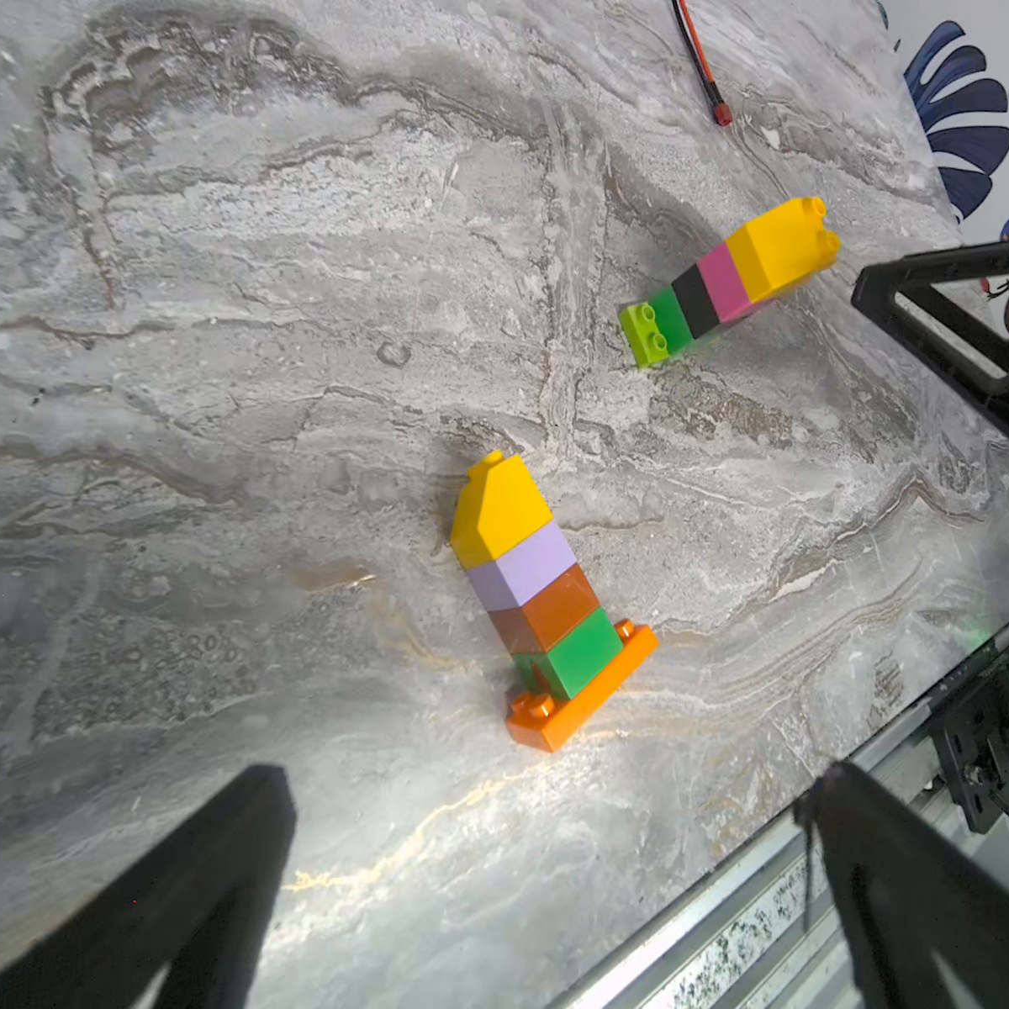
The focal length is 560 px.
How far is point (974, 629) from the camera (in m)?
0.424
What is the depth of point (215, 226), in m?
0.217
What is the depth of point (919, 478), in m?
0.430
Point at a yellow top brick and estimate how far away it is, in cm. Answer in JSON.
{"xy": [503, 509], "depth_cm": 22.3}
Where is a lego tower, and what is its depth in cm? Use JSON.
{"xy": [576, 657], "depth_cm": 22.3}
